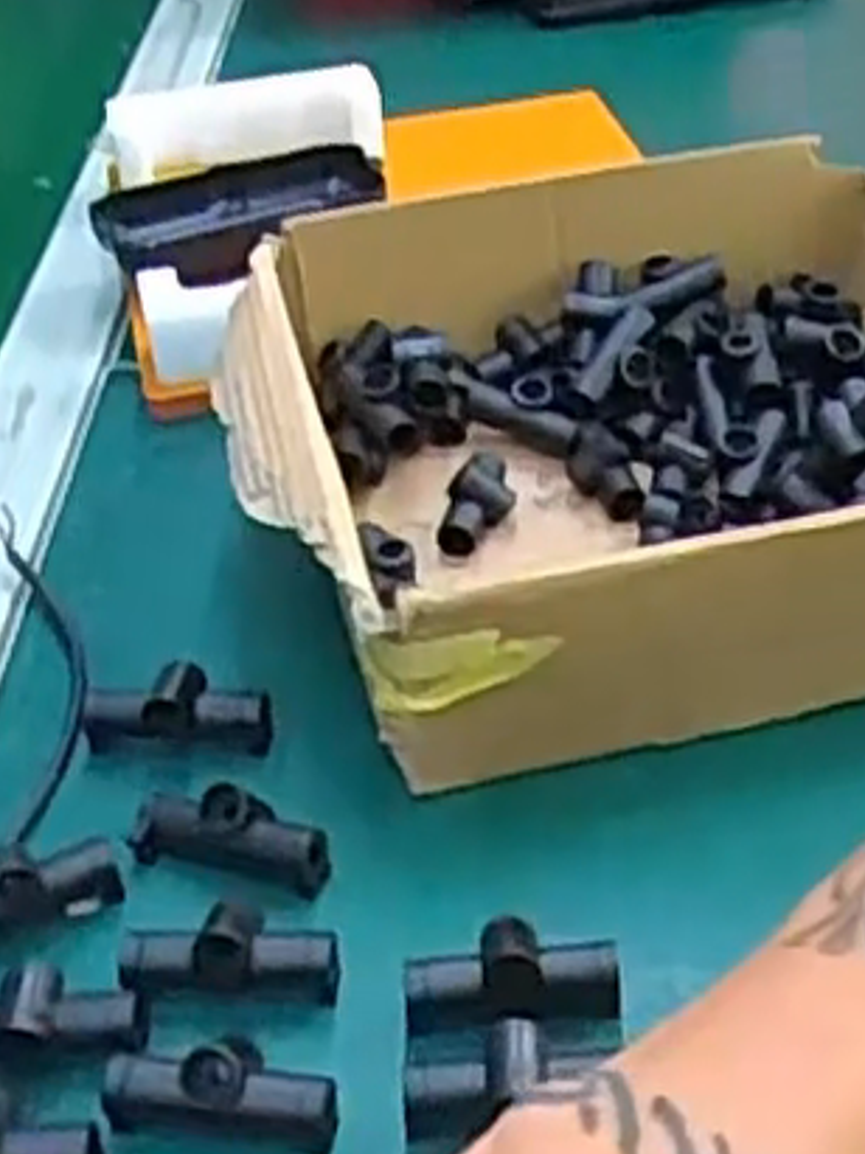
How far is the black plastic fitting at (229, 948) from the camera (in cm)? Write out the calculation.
Opposite edges: (119, 954), (340, 965)
True size ≈ 5.2 cm
Apparent size = √((340 − 119)² + (965 − 954)²) = 221 px
Focal length ≈ 1750 px
Distance from the camera = focal length × true size / apparent size = 1750 × 5.2 / 221 = 41.2 cm
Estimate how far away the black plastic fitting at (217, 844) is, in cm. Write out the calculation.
Opposite edges: (133, 821), (331, 864)
True size ≈ 5.1 cm
Apparent size = √((331 − 133)² + (864 − 821)²) = 203 px
Distance from the camera = focal length × true size / apparent size = 1750 × 5.1 / 203 = 44.0 cm
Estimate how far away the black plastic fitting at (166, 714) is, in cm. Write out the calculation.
Opposite edges: (84, 704), (272, 709)
True size ≈ 5.2 cm
Apparent size = √((272 − 84)² + (709 − 704)²) = 188 px
Distance from the camera = focal length × true size / apparent size = 1750 × 5.2 / 188 = 48.4 cm
